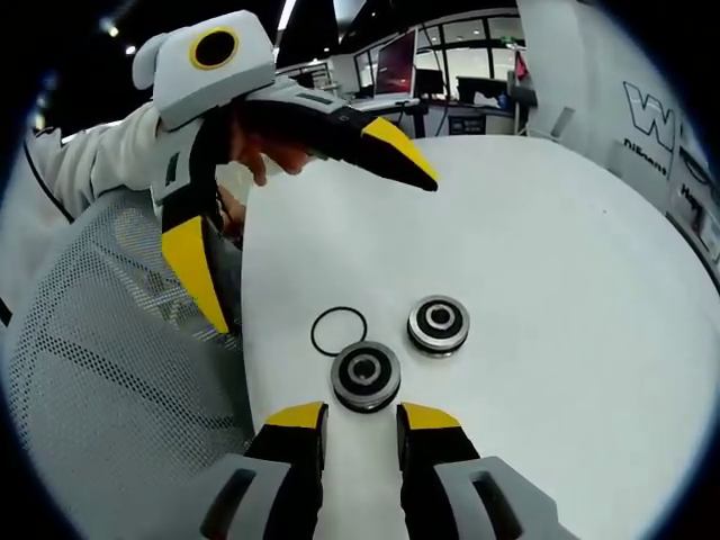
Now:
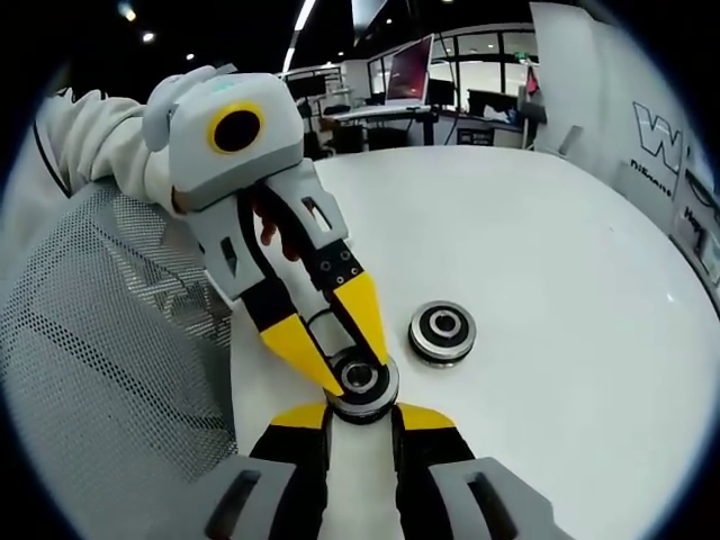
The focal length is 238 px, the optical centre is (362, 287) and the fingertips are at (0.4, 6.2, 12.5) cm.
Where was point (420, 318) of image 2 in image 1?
[417, 313]
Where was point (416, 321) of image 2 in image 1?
[414, 315]
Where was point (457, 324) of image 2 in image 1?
[451, 317]
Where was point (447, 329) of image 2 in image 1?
[442, 321]
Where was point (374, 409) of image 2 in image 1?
[378, 399]
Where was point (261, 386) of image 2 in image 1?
[274, 382]
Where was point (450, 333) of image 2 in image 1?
[445, 325]
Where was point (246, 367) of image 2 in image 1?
[259, 365]
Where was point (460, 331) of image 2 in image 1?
[454, 323]
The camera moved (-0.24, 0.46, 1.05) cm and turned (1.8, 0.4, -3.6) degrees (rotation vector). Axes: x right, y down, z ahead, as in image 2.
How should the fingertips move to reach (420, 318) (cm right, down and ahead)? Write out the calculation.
In image 1: (417, 313)
Lens distortion: small
Corrected for the turn = (417, 313) rotated by (-1.8, -0.4, 3.6) degrees = (413, 324)
Shift in x = 413 − 420 = -7 px, too small to triangulate
Depth by eye ≈ 14.4 cm
Right of the camera ≈ 3.6 cm
Down from the camera ≈ 2.0 cm
Offset = (right, down, depth) − fingertips = (3.6, 2.0, 14.4) − (0.4, 6.2, 12.5) = (3.2, -4.2, 1.9) cm
Would closing now pinch that exact spot? no
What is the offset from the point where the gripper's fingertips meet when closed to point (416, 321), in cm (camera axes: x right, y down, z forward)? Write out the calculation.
In image 1: (414, 315)
Lens distortion: small
Corrected for the turn = (414, 315) rotated by (-1.8, -0.4, 3.6) degrees = (410, 326)
Shift in x = 410 − 416 = -6 px, too small to triangulate
Depth by eye ≈ 14.3 cm
Right of the camera = (x − centre x) × depth / focal length = (416 − 362) × 14.3 / 238 = 3.2 cm
Down from the camera = (y − centre y) × depth / focal length = (321 − 287) × 14.3 / 238 = 2.0 cm
Offset = (right, down, depth) − fingertips = (3.2, 2.0, 14.3) − (0.4, 6.2, 12.5) = (2.8, -4.2, 1.8) cm
Would closing now pinch that exact spot? no
